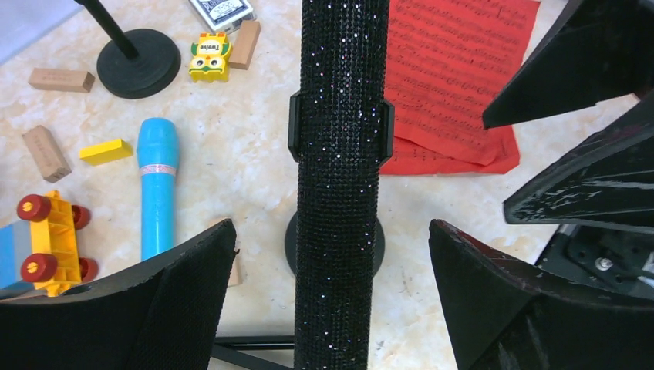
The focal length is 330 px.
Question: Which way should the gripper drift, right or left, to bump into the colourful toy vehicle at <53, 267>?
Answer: Left.

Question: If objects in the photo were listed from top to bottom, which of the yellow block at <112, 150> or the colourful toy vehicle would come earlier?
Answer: The yellow block.

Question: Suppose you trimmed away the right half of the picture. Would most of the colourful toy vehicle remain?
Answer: Yes.

